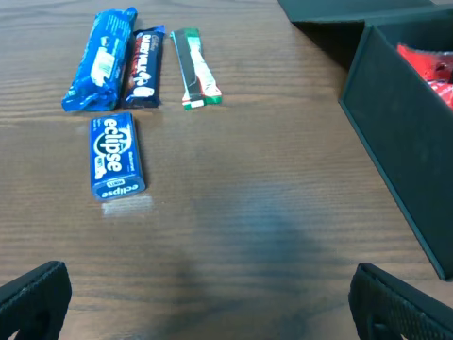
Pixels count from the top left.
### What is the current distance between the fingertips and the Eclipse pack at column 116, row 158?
approx 16.9 cm

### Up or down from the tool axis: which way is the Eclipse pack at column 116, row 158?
down

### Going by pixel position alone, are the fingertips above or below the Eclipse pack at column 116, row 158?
below

